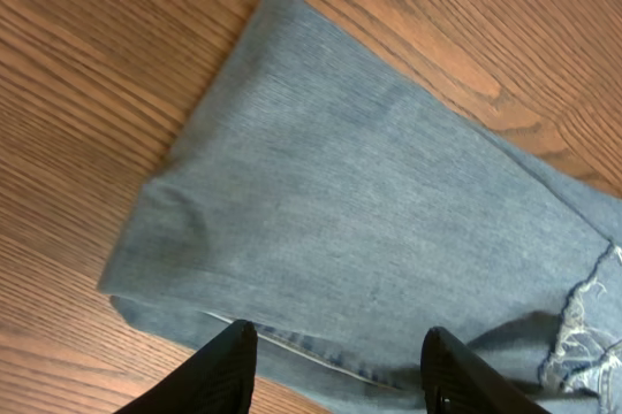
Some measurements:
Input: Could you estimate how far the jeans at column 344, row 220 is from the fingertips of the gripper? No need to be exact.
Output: 14 centimeters
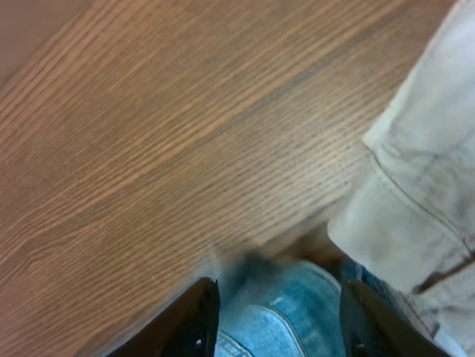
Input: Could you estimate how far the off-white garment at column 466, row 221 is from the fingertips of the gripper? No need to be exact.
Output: 8 centimeters
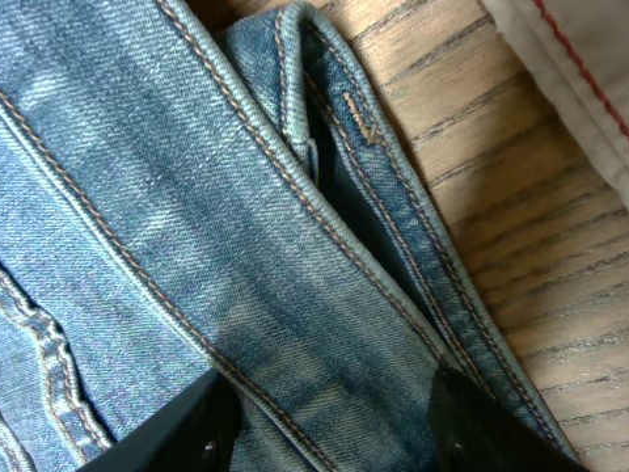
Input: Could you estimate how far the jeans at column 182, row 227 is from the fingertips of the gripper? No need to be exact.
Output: 5 centimeters
